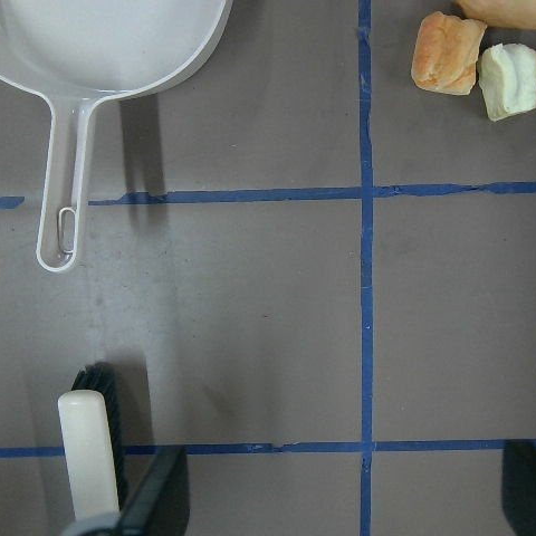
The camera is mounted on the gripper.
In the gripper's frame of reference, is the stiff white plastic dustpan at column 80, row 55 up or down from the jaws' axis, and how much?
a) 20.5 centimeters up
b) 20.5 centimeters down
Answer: a
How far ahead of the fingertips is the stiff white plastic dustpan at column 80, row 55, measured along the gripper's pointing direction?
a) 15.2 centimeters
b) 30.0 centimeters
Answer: b
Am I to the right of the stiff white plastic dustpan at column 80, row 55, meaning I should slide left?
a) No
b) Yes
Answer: b
